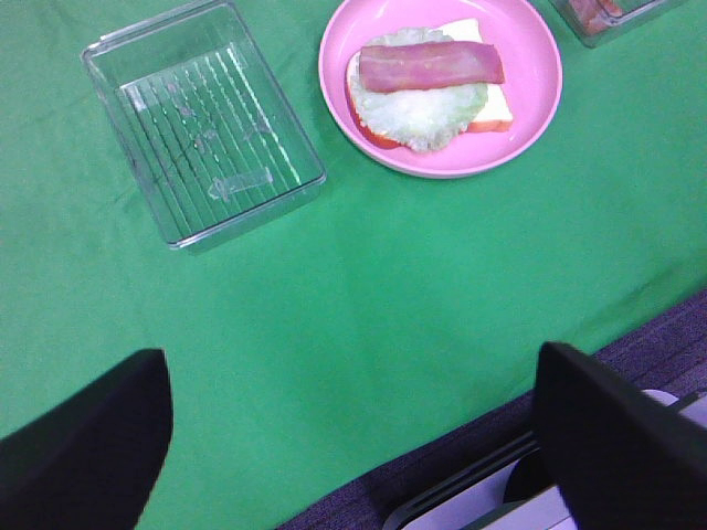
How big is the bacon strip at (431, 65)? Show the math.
Real size ≈ 12.5 cm
Opposite edges: (359, 70), (500, 61)
Size in the image = √((500 - 359)² + (70 - 61)²) = 141 px
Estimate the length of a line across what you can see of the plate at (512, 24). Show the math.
Real size ≈ 20.4 cm
Opposite edges: (322, 89), (560, 89)
Size in the image = 560 - 322 = 238 px
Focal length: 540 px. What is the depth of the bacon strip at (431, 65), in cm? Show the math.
Depth = focal length × real size / size in the image = 540 × 12.5 / 141 = 47.9 cm
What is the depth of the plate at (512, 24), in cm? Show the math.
Depth = focal length × real size / size in the image = 540 × 20.4 / 238 = 46.3 cm
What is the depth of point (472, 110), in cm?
46.6
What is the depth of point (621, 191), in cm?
47.9
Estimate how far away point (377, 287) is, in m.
0.446
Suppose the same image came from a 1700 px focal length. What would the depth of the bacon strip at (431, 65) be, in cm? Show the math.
Depth = focal length × real size / size in the image = 1700 × 12.5 / 141 = 150.7 cm
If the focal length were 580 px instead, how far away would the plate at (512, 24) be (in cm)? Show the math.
Depth = focal length × real size / size in the image = 580 × 20.4 / 238 = 49.7 cm
